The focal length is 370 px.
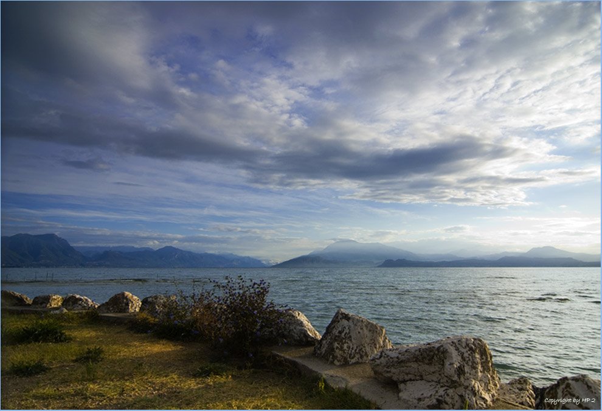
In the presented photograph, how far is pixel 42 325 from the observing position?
28.4ft

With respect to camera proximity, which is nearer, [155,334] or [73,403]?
[73,403]

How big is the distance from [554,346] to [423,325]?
17.3 ft

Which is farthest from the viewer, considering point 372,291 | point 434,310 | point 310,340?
point 372,291

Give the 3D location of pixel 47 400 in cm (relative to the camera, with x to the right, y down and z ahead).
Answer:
(-343, 264, 498)

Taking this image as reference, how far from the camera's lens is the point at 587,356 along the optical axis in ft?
45.4

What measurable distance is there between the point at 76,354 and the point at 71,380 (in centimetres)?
164

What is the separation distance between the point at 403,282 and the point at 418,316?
142 feet

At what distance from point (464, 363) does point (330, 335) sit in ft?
8.12

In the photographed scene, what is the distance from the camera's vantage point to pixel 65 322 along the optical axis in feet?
35.9

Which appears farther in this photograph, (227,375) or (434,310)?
(434,310)

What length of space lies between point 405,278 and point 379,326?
74.2 m

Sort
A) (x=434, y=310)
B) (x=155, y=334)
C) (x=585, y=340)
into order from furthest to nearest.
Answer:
1. (x=434, y=310)
2. (x=585, y=340)
3. (x=155, y=334)

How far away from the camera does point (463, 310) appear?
25.3m

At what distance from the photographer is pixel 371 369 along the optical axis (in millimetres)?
6379

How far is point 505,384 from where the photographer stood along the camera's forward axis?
631 cm

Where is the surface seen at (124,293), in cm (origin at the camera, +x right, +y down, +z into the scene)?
(-634, 319, 1330)

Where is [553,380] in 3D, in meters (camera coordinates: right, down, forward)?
(7.16, 4.99, 10.49)

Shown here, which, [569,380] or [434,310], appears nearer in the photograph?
[569,380]

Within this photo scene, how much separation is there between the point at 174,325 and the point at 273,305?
2947mm

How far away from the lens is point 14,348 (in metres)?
7.70

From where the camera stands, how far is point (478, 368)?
17.3 feet

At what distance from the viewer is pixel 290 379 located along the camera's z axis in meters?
6.31
